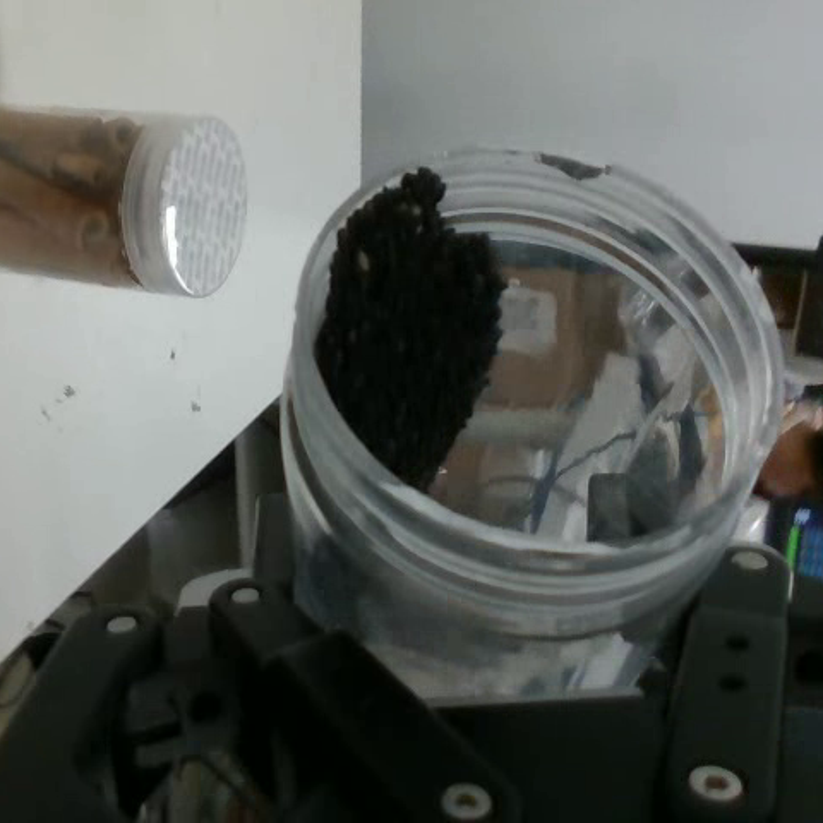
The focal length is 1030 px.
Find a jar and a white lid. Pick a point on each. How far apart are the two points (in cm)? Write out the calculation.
Jar: pixel (114, 198), depth ≈ 35.0 cm
White lid: pixel (186, 189), depth ≈ 35.5 cm
Difference across the image ≈ 2.4 cm
Depth difference = 35.5 - 35.0 = 0.5 cm
Distance = √(difference across the image² + depth difference²) = √(2.4² + 0.5²) = 2.5 cm
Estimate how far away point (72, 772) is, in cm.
10.6
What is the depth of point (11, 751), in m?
0.110
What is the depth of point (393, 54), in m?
0.933
